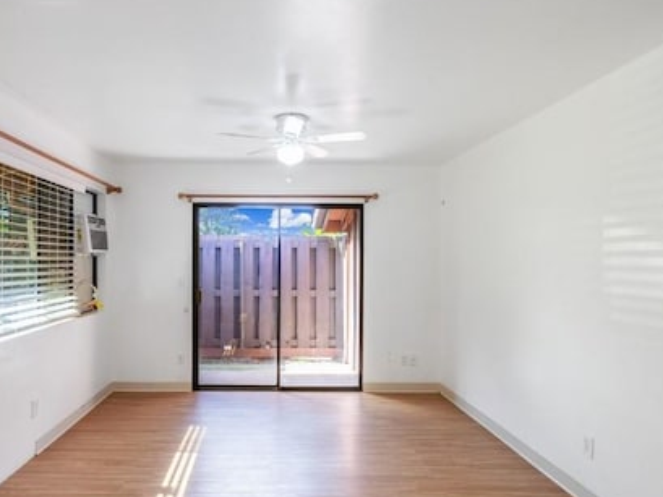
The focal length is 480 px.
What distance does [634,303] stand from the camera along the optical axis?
264 cm

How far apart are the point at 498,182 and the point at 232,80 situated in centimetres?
242

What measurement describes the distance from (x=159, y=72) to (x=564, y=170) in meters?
2.52

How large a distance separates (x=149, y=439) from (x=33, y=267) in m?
1.59

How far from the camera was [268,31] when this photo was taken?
83.8 inches

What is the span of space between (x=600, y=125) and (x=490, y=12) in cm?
124

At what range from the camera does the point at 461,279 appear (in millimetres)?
4836

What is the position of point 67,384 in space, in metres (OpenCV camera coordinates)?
(-2.19, 1.13, 3.71)

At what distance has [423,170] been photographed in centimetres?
541

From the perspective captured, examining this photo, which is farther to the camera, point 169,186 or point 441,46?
point 169,186

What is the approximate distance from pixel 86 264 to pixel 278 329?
2.11m

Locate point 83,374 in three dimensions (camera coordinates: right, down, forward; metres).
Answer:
(-2.24, 1.14, 4.06)

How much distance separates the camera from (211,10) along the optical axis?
6.30 feet

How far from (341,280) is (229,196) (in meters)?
1.86

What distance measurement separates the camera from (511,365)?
12.7ft

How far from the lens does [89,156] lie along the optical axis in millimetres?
4216

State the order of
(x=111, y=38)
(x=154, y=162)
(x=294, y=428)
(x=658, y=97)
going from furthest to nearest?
(x=154, y=162) → (x=294, y=428) → (x=658, y=97) → (x=111, y=38)

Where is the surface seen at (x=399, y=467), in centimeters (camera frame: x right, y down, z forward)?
(45, 150, 334)

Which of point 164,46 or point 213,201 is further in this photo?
point 213,201

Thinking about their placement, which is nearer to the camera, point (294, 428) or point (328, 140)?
point (328, 140)

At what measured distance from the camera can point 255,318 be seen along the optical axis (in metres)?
5.85

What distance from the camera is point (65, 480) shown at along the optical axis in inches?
112

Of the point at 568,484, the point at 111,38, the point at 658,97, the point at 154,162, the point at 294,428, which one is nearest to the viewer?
the point at 111,38
